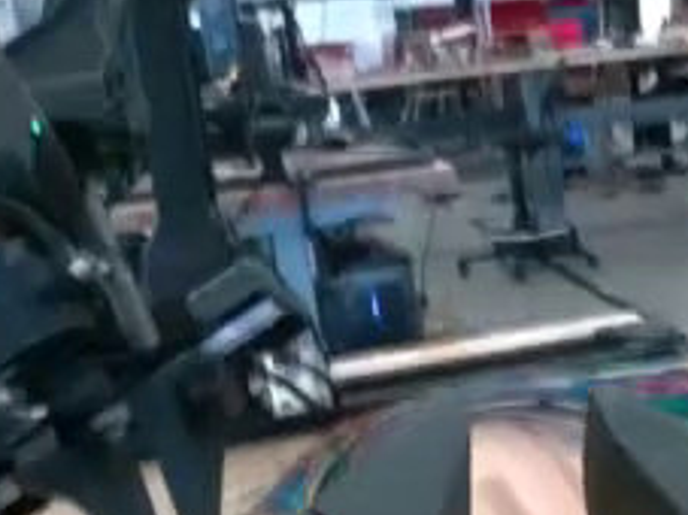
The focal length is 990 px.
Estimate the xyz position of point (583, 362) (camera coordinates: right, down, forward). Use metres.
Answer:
(0.193, 0.084, 0.774)

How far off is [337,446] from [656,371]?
0.248 m

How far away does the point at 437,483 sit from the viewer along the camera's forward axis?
79 millimetres

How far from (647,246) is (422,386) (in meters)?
3.984

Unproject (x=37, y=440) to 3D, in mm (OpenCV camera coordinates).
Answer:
(-127, 77, 426)

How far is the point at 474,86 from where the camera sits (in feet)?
15.136

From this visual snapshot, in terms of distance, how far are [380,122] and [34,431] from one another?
4209 mm

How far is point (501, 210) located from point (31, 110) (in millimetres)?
4809

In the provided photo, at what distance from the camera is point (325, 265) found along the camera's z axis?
10.009ft

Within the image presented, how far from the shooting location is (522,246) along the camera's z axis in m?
4.630

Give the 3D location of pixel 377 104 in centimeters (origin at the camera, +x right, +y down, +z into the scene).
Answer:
(16.7, -70.8, 457.7)

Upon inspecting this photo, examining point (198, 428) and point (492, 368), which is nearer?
point (198, 428)

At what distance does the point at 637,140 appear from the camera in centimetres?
537.4

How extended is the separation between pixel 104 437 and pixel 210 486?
2.03 inches

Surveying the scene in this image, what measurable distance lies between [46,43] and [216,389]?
219 mm

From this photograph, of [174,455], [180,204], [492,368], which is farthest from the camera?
[492,368]

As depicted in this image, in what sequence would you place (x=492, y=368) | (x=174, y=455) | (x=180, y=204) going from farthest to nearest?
(x=492, y=368) → (x=180, y=204) → (x=174, y=455)

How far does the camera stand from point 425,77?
4.549 m

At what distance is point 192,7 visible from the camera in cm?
69.4

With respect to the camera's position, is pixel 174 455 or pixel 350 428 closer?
pixel 174 455

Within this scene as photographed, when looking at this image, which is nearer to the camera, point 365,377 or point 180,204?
point 180,204

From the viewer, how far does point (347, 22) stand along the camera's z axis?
493.7 cm

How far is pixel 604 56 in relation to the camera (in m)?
4.700
